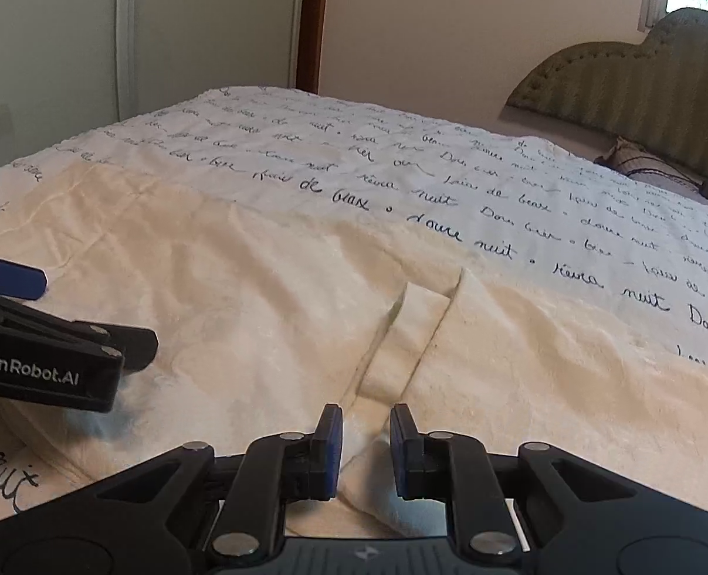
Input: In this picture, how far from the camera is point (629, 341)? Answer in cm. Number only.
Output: 22.5
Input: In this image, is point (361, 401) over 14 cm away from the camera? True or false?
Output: True
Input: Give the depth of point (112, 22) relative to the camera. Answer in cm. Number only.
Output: 74.9
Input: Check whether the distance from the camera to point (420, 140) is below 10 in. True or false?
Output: False
